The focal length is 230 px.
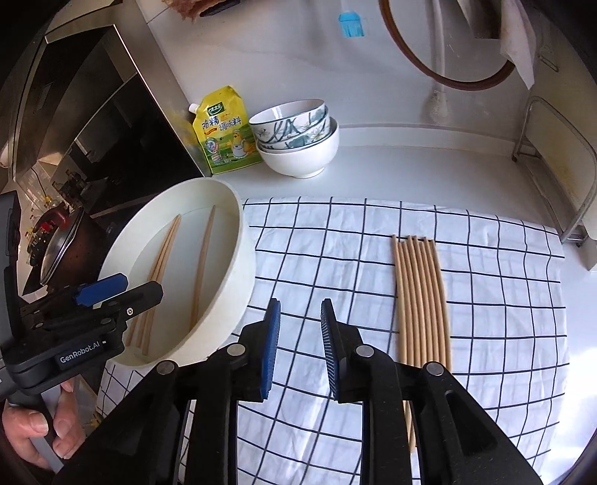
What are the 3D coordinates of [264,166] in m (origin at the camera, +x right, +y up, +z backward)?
(-0.070, 0.175, -0.432)

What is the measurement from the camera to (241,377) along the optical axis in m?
0.068

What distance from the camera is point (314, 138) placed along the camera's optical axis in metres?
0.291

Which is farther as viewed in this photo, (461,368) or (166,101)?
(166,101)

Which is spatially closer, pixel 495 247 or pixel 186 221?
pixel 495 247

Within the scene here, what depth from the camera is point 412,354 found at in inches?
7.47

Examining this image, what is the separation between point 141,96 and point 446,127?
0.559 meters

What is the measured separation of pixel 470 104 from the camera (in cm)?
25.3

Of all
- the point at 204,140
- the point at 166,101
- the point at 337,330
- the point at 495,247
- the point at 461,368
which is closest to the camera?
the point at 337,330

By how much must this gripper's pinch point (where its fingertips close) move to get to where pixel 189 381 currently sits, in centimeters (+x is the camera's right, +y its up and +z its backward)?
(-3.9, -0.8, 6.5)

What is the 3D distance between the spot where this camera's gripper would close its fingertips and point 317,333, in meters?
0.114

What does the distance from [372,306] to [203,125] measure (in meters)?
0.451

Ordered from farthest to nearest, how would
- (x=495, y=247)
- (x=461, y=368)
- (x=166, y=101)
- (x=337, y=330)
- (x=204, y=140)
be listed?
(x=204, y=140) > (x=166, y=101) > (x=495, y=247) > (x=461, y=368) > (x=337, y=330)

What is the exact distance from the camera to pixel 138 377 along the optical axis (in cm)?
24.1

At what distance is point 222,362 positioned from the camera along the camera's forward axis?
0.069 m

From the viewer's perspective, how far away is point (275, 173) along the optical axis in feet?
1.337

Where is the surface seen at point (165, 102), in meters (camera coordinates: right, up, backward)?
(-0.251, 0.284, -0.304)

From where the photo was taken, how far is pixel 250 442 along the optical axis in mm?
179

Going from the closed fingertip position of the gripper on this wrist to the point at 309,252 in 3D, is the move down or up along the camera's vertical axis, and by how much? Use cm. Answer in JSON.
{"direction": "up", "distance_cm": 3.9}

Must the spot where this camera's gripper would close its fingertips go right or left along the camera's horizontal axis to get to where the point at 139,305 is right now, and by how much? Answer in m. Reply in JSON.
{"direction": "left", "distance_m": 0.113}

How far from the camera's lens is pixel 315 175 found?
1.228ft

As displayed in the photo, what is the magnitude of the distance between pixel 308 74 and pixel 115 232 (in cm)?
51.5

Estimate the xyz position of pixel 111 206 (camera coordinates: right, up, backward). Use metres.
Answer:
(-0.651, 0.168, -0.584)

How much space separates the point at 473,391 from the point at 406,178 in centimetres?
31.1

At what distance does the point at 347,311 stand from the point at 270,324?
0.159 metres

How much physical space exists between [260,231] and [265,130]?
0.145 meters
